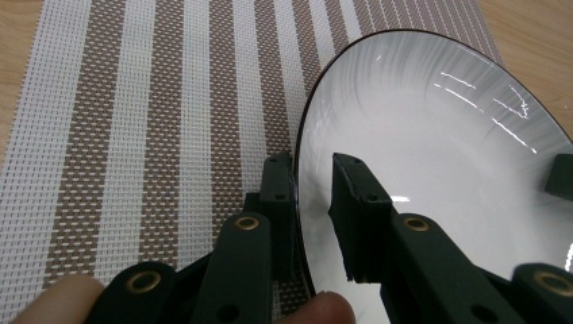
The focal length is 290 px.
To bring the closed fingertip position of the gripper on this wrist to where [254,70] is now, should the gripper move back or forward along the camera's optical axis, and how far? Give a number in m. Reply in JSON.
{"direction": "forward", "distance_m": 0.019}

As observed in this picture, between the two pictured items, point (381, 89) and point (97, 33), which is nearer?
point (97, 33)

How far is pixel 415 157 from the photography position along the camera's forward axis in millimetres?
143

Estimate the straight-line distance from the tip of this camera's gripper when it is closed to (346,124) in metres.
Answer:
0.03

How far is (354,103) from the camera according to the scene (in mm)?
126

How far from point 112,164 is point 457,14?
10.78 inches

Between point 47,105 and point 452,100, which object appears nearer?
point 47,105

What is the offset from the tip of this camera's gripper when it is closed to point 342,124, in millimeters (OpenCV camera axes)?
(13, -23, 7)

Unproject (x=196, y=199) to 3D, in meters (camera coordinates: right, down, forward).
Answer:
(-0.031, 0.013, 0.102)

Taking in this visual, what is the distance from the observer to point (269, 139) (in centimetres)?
12.2

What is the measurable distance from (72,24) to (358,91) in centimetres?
11.3

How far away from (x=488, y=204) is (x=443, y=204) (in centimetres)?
3.6

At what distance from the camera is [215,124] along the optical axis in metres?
0.12

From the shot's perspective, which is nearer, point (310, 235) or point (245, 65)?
point (310, 235)

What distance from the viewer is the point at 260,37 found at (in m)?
0.14

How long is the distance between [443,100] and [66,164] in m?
0.17

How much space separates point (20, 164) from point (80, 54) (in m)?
0.04

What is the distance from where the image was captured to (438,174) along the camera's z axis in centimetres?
14.6

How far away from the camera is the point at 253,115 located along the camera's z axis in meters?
0.12

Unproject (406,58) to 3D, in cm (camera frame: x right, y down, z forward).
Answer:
(5.6, -4.8, 13.7)

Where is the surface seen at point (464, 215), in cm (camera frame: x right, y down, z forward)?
(8.8, 2.6, 14.4)

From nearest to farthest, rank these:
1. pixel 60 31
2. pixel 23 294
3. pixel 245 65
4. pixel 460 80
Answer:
1. pixel 23 294
2. pixel 60 31
3. pixel 245 65
4. pixel 460 80

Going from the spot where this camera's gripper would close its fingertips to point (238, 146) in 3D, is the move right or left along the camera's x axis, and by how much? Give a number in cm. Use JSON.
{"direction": "left", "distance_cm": 2.9}

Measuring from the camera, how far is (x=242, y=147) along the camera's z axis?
11.6 cm

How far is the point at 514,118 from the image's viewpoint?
16.2 cm

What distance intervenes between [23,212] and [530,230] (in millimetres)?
219

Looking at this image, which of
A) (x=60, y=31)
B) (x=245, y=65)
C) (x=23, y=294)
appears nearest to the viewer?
(x=23, y=294)
